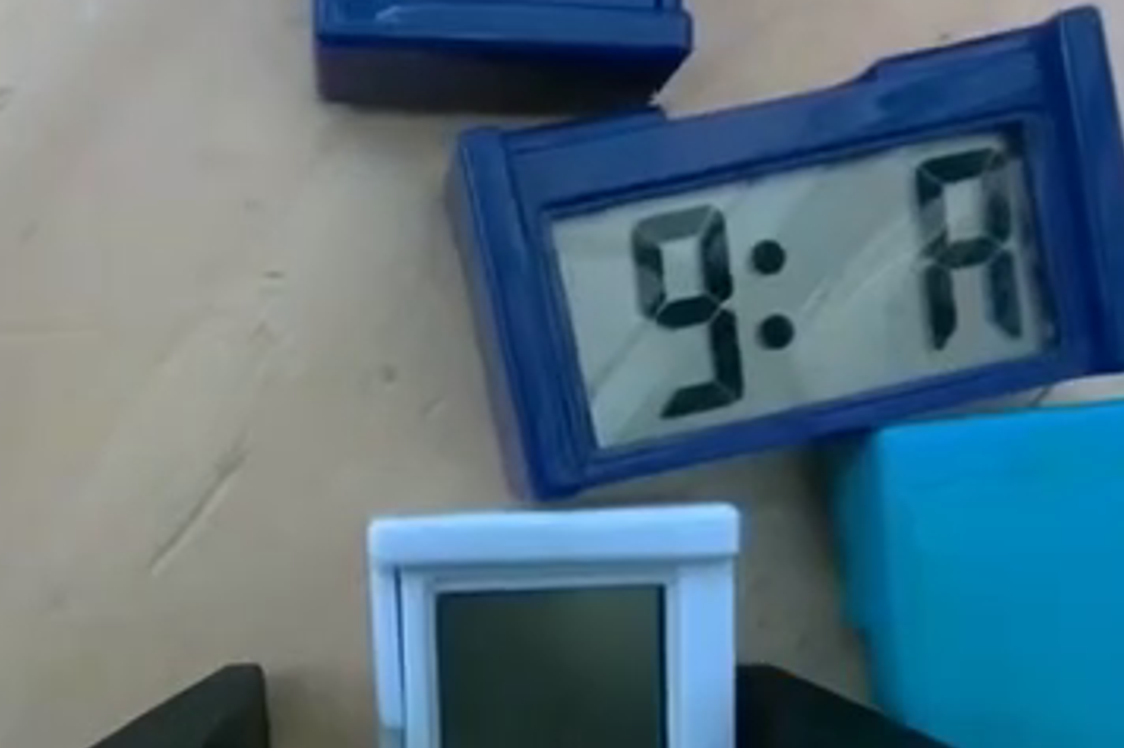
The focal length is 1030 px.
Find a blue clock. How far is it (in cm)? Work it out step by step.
Pixel: (822, 263)
Edge pixels: (773, 103), (839, 431)
Size in pixels = √((839 - 773)² + (431 - 103)²) = 335 px
Physical size ≈ 3.1 cm
Depth = focal length × physical size / size in pixels = 1030 × 3.1 / 335 = 9.5 cm
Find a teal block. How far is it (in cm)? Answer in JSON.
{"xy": [1030, 525], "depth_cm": 9.6}
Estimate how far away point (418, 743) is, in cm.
9.6
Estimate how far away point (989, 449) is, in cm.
9.5
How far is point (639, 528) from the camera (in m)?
0.093
